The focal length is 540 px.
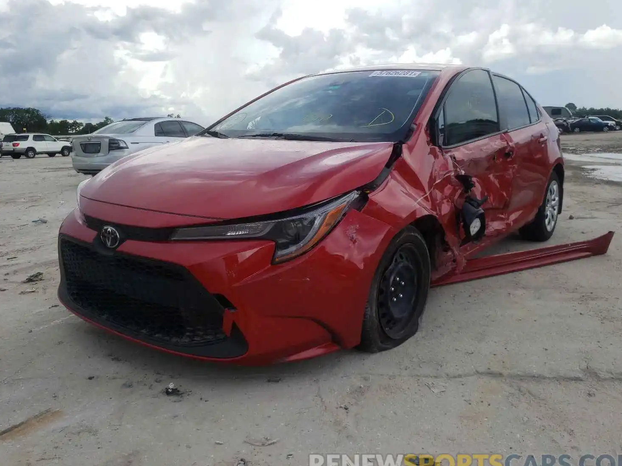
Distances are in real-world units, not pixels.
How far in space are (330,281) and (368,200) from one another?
454mm

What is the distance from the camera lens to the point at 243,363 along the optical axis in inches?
95.5

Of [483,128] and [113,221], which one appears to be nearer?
[113,221]

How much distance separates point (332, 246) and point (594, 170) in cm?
1127

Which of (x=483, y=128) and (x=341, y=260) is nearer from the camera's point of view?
(x=341, y=260)

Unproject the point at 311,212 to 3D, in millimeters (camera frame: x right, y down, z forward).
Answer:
(2, -92, 2410)

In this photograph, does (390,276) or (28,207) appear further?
(28,207)

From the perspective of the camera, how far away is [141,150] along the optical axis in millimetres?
3476

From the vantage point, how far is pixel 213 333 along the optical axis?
95.2 inches

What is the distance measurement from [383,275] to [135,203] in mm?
1262

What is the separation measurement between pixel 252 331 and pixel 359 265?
576 mm

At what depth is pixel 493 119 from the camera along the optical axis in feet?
13.2

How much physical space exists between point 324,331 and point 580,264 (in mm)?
2946

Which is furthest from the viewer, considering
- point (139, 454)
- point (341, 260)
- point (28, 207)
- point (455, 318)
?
point (28, 207)

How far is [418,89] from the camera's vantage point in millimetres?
3418

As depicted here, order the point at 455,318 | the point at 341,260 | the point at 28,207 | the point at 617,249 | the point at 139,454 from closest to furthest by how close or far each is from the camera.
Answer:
the point at 139,454 < the point at 341,260 < the point at 455,318 < the point at 617,249 < the point at 28,207

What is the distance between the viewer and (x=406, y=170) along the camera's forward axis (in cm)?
290

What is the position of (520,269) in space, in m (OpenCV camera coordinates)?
(1.67, 0.29, 4.27)

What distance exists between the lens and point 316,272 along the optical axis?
7.80 feet

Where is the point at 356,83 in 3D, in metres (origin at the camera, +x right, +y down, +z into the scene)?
(0.31, -1.03, 3.70)

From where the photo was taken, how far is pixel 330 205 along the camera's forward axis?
247cm

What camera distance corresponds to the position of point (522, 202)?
14.4 ft

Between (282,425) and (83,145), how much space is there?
979cm
